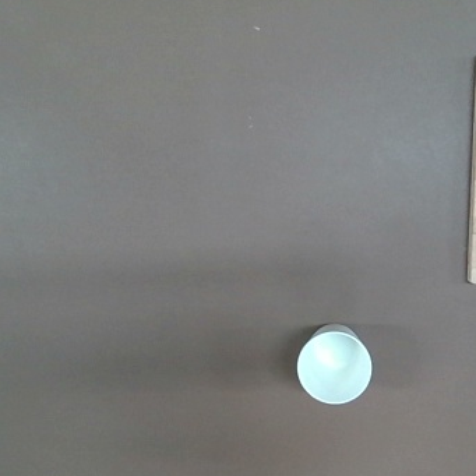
Measured across, the cup at (334, 366) comes to 0.08 m.
